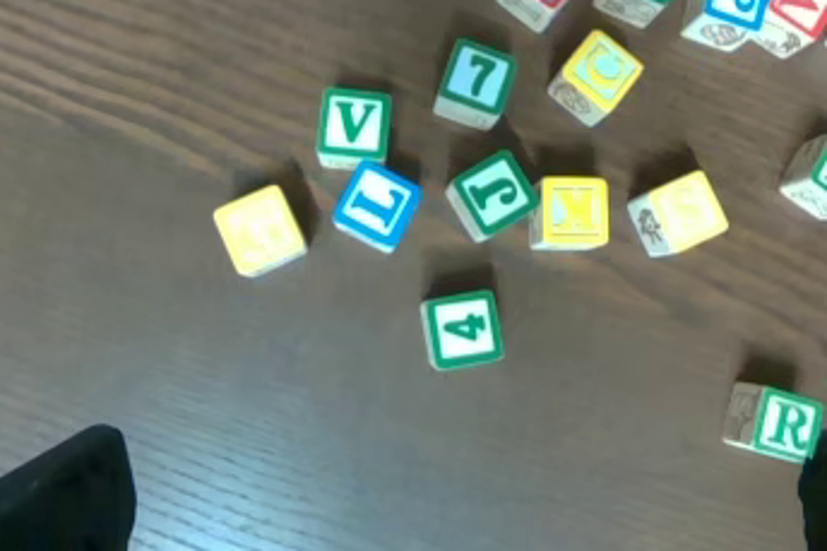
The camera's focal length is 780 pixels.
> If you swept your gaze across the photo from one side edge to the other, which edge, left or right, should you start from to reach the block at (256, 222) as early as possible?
left
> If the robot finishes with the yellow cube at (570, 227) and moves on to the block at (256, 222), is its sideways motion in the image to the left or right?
left
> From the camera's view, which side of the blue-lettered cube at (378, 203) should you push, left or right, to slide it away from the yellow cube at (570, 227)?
right
